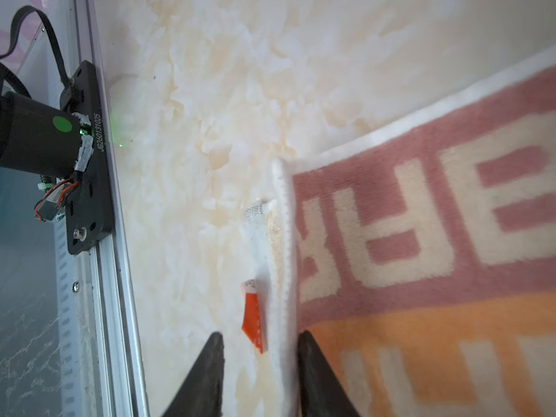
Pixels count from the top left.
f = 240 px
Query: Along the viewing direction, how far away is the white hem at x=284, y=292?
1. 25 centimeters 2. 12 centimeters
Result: 2
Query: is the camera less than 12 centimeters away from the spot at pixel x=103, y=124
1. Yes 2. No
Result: 2
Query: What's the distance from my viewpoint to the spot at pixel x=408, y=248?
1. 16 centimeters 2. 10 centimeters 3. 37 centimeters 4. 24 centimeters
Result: 2
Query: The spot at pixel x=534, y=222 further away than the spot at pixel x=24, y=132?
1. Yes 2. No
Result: 2
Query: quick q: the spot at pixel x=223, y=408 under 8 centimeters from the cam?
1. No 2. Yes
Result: 1
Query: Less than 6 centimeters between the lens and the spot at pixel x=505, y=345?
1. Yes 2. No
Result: 2
